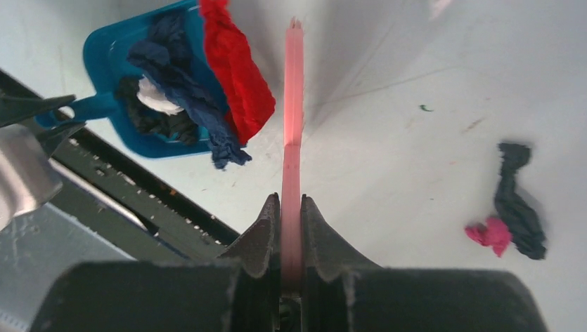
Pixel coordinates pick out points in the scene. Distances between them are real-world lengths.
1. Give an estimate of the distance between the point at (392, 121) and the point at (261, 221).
0.213 meters
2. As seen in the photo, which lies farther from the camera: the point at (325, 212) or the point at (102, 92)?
the point at (325, 212)
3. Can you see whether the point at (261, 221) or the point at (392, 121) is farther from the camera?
the point at (392, 121)
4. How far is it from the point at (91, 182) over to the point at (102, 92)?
0.174 meters
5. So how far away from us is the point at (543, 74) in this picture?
0.245 meters
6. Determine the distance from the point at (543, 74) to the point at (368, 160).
0.159 meters
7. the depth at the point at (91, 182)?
0.386 meters
